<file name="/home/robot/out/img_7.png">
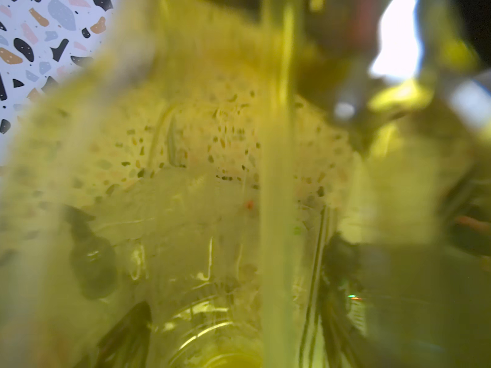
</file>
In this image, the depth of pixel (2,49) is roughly 43.0 cm.
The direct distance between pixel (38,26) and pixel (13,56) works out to 8.7 cm.
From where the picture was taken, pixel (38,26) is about 46.8 cm away.
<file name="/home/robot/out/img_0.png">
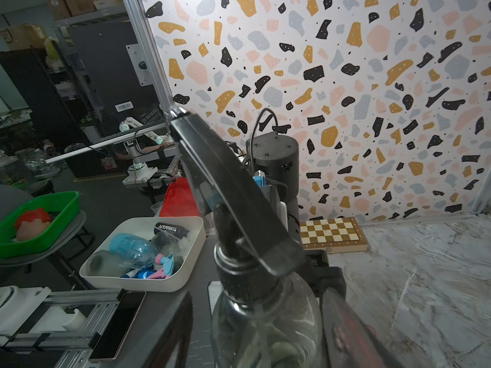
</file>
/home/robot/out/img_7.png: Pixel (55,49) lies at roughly 50.2 cm from the camera.
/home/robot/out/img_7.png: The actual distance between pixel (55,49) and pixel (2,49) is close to 9.5 cm.
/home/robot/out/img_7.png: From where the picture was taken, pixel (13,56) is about 44.6 cm away.
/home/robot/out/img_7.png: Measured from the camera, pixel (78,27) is 52.9 cm away.
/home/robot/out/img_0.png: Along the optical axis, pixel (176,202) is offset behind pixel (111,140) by 15.3 cm.
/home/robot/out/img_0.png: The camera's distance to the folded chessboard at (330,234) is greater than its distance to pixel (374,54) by 13.9 cm.
